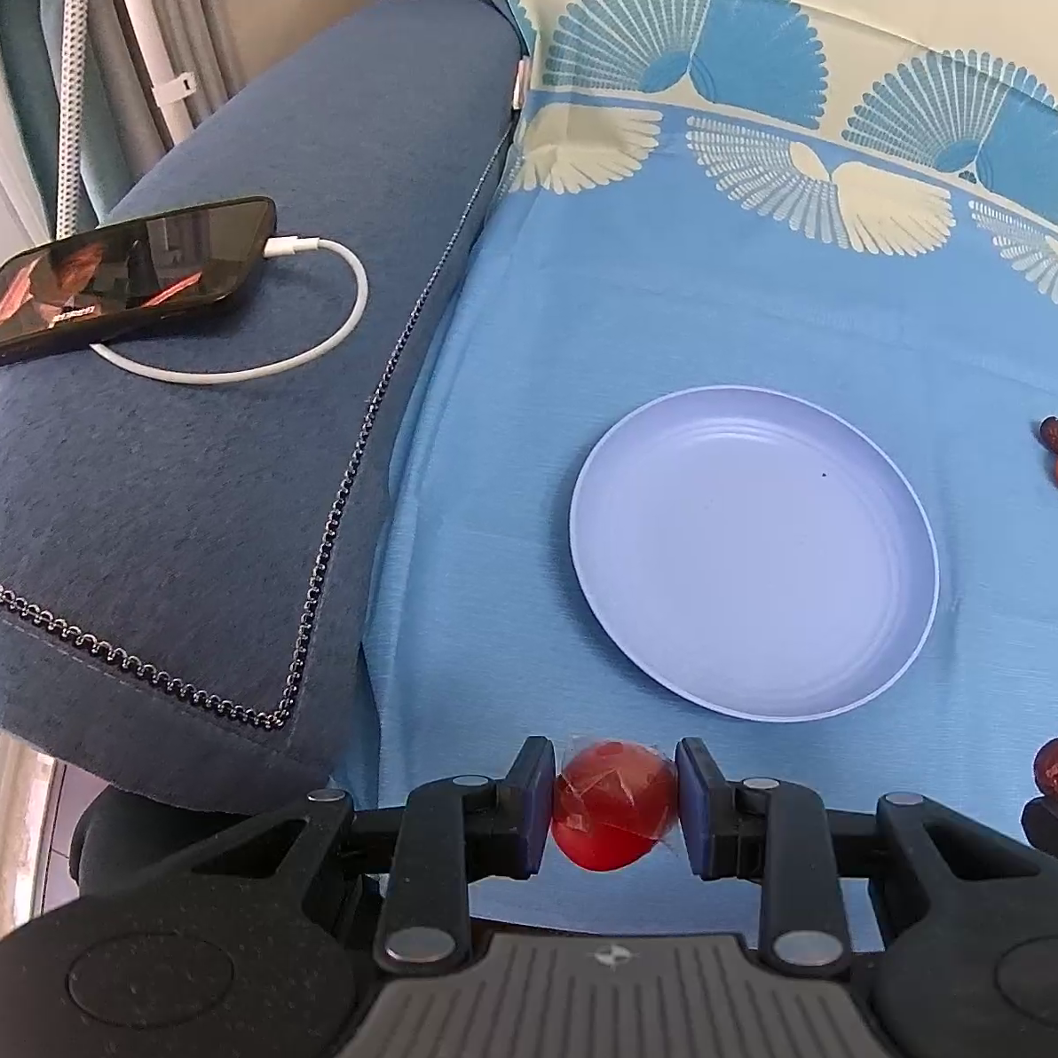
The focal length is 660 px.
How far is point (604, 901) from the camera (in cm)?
28.1
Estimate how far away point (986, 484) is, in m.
0.399
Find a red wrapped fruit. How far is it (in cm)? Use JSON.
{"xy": [613, 806], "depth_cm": 13.9}
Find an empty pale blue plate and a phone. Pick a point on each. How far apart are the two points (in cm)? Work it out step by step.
Empty pale blue plate: pixel (909, 525), depth ≈ 35.6 cm
Phone: pixel (114, 280), depth ≈ 19.4 cm
Difference in the image plane ≈ 39.2 cm
Depth difference = 35.6 - 19.4 = 16.2 cm
Total distance = sqrt(difference in the image plane^2 + depth difference^2) = sqrt(39.2^2 + 16.2^2) = 42.4 cm
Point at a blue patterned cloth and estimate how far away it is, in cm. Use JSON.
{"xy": [727, 294], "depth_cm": 45.5}
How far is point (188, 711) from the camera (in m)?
0.197
